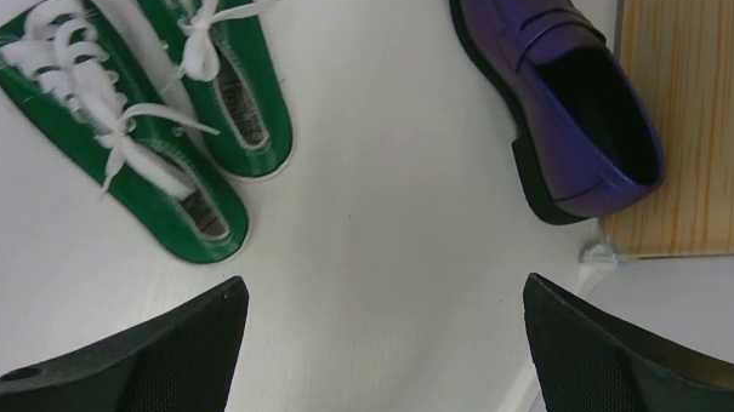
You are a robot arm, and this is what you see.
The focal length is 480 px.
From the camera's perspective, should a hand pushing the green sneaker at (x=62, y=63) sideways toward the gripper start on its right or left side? Left
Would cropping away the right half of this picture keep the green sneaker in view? Yes
